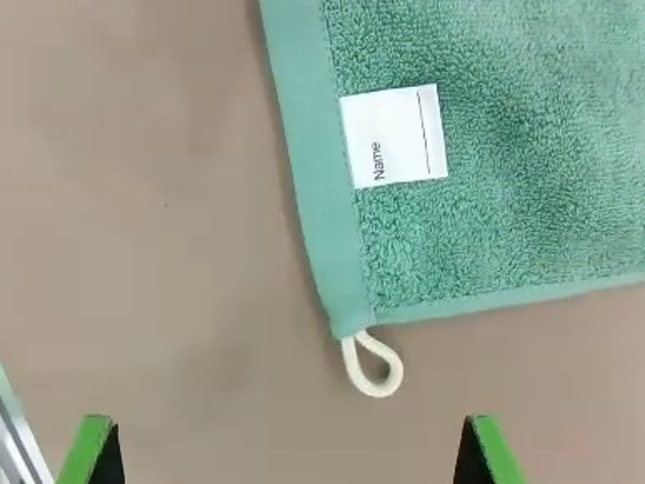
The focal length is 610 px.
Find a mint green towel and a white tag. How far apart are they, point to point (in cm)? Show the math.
Mint green towel: at (597, 12), depth ≈ 17.0 cm
White tag: at (394, 132), depth ≈ 18.8 cm
Gap in the image plane ≈ 8.2 cm
Depth gap = 18.8 − 17.0 = 1.8 cm
Distance = √(gap in the image plane² + depth gap²) = √(8.2² + 1.8²) = 8.4 cm
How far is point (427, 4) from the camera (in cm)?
17.1
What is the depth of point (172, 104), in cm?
18.6
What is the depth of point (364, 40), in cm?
17.6
